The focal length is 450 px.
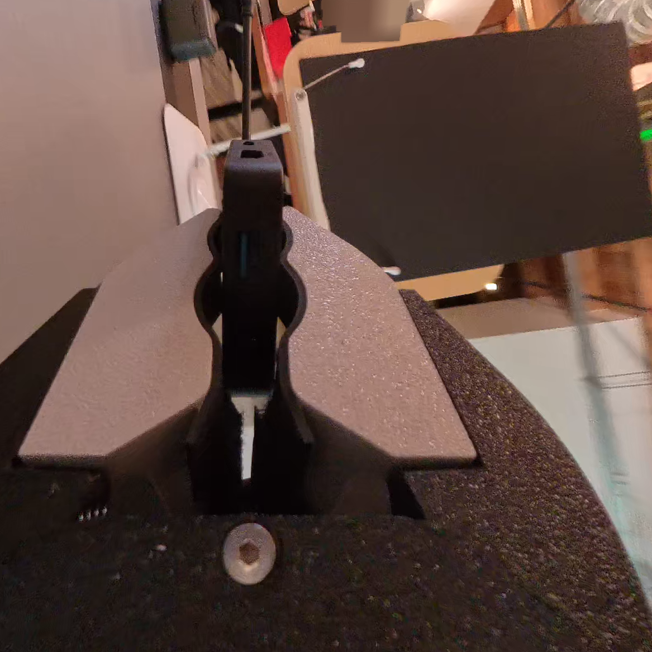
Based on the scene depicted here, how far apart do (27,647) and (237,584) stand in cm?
2.1

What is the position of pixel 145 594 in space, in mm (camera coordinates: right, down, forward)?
(-20, 27, 50)

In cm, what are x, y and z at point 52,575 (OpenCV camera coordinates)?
(-3.0, 2.6, 5.0)

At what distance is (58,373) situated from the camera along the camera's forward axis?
72mm

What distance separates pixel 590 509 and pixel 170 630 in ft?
0.18

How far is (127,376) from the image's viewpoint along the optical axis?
74 millimetres

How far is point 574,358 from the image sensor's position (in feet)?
16.09

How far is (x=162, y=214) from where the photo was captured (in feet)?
1.44

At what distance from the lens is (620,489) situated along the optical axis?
4743mm

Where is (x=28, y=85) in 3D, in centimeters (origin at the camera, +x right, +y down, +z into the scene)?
(-19.1, -15.4, 23.7)

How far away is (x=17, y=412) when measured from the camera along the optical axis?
0.07 meters

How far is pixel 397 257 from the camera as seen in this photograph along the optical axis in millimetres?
558

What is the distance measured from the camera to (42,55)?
0.25 meters

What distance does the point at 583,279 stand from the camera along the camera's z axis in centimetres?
532.9
